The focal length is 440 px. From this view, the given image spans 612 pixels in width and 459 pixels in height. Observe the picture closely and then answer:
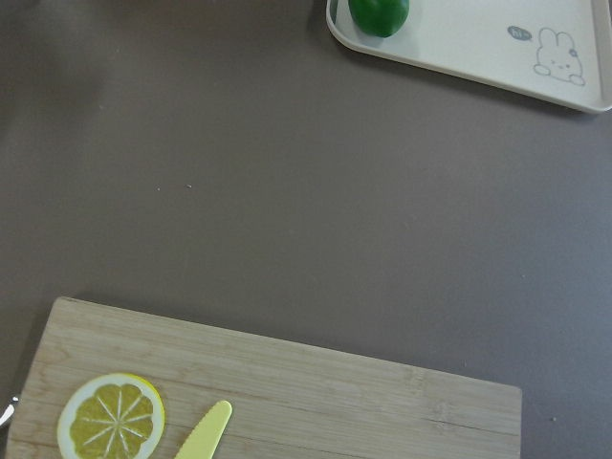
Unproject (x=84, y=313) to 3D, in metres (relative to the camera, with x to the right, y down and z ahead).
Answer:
(-0.139, 0.051, 0.279)

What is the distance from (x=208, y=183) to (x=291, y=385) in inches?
6.24

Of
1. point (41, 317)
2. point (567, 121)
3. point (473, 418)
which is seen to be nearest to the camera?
point (41, 317)

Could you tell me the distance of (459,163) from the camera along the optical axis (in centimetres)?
39.1

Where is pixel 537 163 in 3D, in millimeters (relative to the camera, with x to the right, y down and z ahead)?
(213, -63, 410)

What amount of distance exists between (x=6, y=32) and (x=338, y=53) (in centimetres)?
26.4

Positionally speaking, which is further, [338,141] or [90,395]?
[338,141]

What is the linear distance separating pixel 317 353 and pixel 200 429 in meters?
0.088

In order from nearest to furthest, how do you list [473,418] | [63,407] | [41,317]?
[63,407] < [41,317] < [473,418]

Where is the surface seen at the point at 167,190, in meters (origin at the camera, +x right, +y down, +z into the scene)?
(-0.102, -0.031, 0.328)

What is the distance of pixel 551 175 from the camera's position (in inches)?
16.11

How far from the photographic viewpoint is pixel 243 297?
31.8cm

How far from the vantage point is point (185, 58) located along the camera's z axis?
36.3 centimetres

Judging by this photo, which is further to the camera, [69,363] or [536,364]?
[536,364]

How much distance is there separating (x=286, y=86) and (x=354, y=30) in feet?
0.297

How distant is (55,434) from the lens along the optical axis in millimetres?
256

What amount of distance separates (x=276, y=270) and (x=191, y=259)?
0.062 metres

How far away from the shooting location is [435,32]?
425 millimetres

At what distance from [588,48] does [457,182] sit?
239 millimetres

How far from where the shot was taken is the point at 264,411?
0.287 metres

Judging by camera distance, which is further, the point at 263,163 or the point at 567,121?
the point at 567,121

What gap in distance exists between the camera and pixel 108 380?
0.268m

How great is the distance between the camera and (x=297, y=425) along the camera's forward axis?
0.289 m
